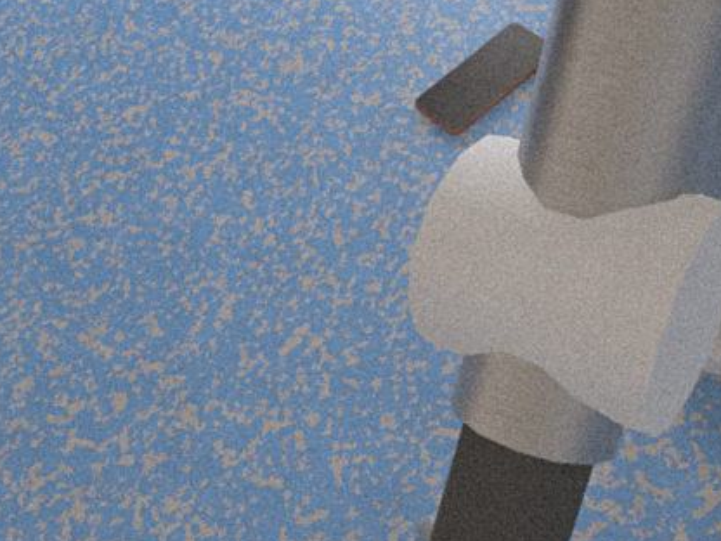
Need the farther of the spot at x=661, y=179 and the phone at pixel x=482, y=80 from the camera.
phone at pixel x=482, y=80
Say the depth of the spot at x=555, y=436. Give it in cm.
37.5
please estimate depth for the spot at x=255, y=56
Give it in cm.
109.8
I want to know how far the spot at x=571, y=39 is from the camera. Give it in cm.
35.5
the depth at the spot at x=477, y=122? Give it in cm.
93.5
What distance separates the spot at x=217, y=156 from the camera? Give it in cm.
102.6
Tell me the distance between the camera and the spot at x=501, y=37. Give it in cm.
97.8
